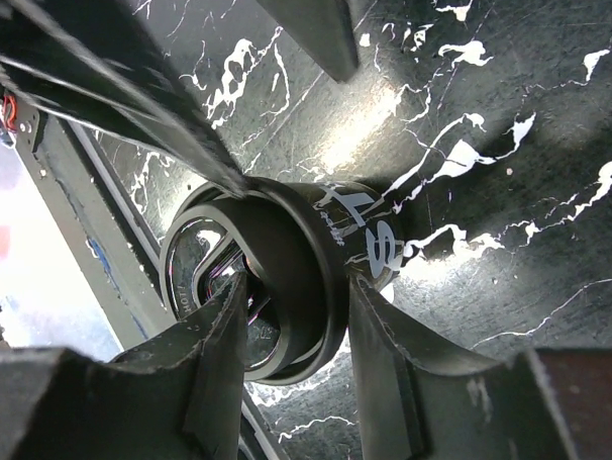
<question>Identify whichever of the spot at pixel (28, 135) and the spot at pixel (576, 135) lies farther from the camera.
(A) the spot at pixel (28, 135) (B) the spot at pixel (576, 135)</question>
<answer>A</answer>
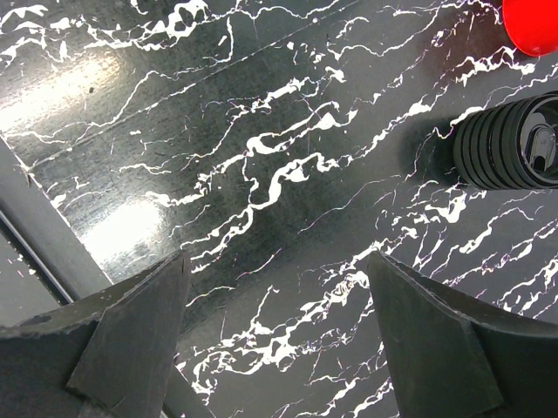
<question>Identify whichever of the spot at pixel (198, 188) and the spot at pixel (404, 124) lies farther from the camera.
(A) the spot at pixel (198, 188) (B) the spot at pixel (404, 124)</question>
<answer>B</answer>
